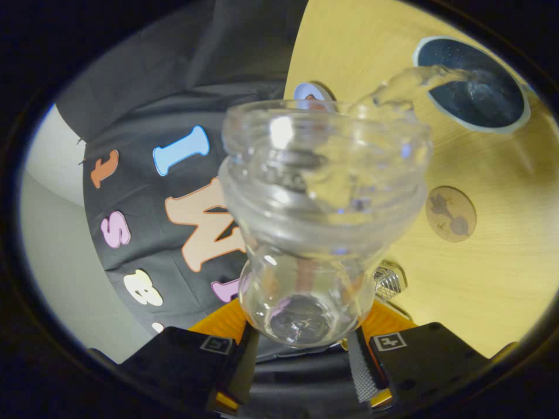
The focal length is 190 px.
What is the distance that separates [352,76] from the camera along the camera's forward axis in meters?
0.245

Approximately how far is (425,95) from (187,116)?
0.977 meters

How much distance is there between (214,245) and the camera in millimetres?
768

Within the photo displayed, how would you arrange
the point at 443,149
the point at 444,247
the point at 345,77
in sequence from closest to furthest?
the point at 443,149
the point at 444,247
the point at 345,77

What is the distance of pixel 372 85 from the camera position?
21.9 centimetres

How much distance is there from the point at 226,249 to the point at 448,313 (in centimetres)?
78.6

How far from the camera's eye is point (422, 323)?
286 mm

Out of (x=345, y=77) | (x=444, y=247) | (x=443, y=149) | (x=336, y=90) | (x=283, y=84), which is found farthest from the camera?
(x=283, y=84)

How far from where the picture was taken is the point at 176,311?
2.443 ft

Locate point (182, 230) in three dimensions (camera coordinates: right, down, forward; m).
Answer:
(-0.433, 0.101, 0.766)

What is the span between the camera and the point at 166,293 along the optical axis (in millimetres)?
743

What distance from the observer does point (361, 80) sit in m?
0.234

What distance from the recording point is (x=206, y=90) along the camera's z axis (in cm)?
74.8

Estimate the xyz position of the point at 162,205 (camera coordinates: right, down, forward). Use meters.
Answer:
(-0.552, -0.026, 0.773)

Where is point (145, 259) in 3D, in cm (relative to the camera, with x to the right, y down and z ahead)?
(-67.9, 26.9, 74.3)

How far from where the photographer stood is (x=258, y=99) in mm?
742

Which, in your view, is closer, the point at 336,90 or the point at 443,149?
the point at 443,149

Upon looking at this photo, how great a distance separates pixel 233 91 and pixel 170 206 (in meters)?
0.687

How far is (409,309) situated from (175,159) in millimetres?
1097

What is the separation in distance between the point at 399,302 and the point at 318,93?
625 mm

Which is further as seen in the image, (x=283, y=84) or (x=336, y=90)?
(x=283, y=84)

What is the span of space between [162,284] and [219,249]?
0.406 metres

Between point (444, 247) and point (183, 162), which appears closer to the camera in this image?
point (444, 247)
